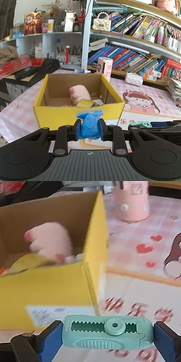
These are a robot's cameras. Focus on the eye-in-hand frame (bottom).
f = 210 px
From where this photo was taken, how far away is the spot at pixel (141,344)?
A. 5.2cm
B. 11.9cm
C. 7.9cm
B.
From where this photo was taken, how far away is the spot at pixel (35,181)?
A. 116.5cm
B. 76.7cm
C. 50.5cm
B.
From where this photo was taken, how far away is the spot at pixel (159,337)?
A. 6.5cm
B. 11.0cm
B.
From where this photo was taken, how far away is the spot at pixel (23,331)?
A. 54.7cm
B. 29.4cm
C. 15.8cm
B.
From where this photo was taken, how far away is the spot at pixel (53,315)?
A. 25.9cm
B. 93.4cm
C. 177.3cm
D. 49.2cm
A.
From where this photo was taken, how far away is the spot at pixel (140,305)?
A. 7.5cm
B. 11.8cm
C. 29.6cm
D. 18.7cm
C.
